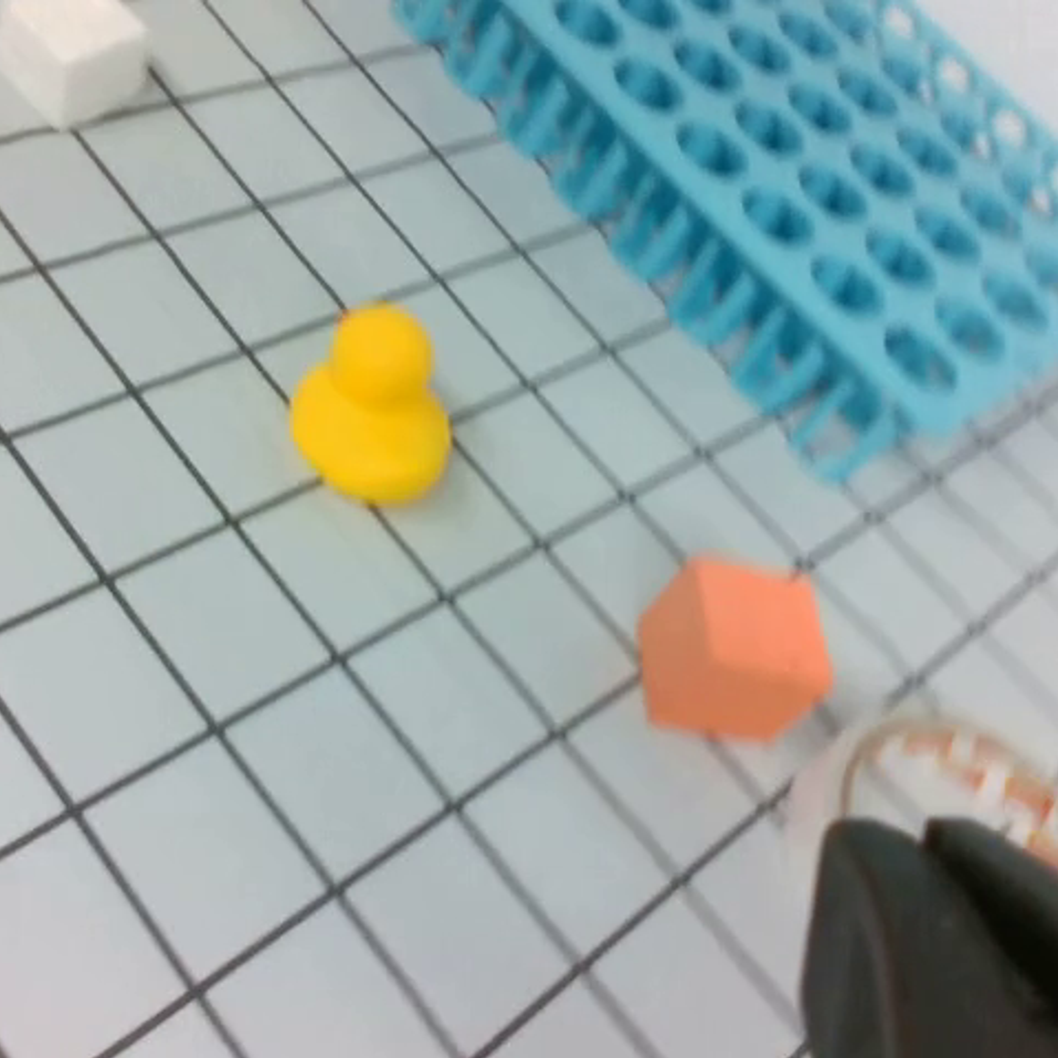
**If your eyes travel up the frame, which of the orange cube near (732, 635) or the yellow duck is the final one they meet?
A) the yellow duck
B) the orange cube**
A) the yellow duck

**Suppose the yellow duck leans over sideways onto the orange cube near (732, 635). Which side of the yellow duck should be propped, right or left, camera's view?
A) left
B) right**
B) right

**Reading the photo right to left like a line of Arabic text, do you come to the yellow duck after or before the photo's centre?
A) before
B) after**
B) after

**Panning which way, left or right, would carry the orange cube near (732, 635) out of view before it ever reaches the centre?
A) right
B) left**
B) left

